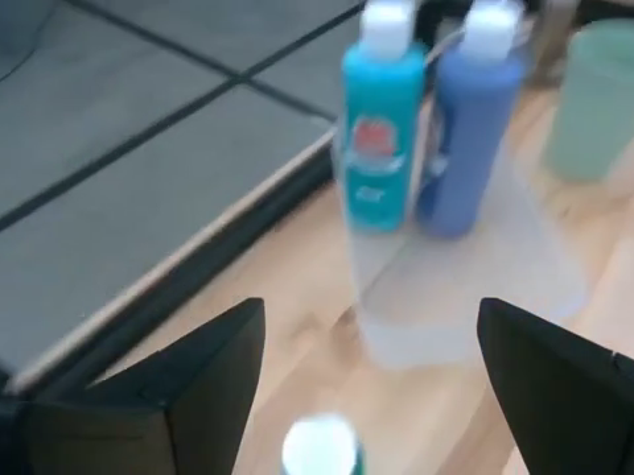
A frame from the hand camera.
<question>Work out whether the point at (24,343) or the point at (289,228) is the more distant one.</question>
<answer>the point at (24,343)</answer>
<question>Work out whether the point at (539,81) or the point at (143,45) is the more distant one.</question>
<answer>the point at (143,45)</answer>
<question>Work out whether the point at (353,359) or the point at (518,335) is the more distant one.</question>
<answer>the point at (353,359)</answer>
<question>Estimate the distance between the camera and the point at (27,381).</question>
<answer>27.0 cm</answer>
